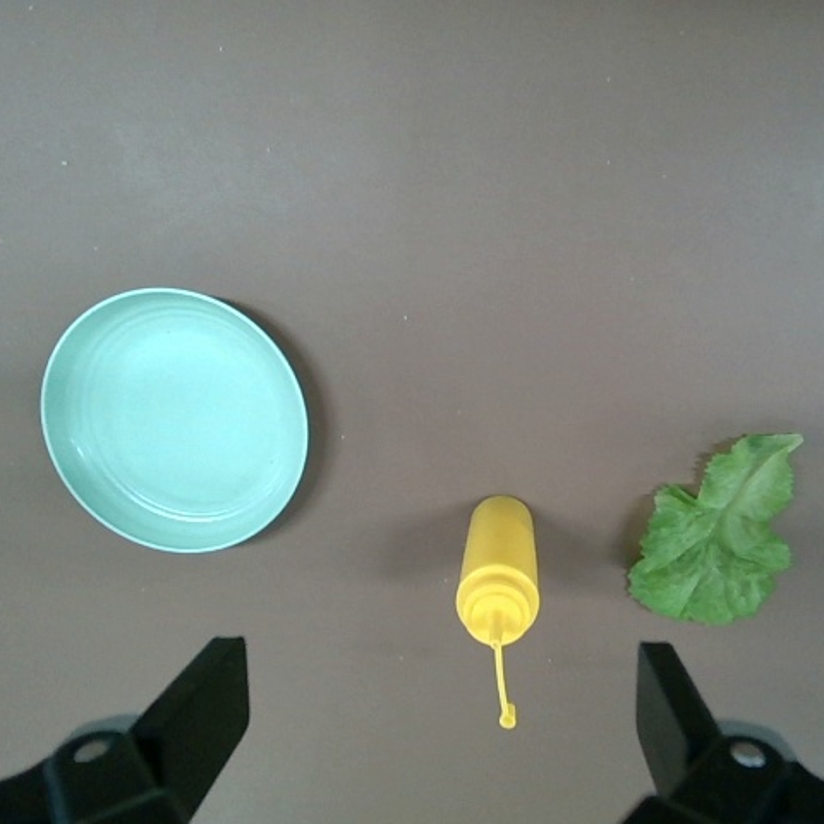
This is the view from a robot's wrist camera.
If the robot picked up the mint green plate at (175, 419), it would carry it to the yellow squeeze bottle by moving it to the right in the frame.
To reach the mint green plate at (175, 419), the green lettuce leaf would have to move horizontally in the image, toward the left.
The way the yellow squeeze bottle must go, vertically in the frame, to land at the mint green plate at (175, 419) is up.
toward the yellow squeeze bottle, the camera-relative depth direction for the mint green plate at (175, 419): closer
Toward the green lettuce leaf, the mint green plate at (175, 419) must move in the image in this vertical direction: down.
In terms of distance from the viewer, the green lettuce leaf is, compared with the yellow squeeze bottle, farther.
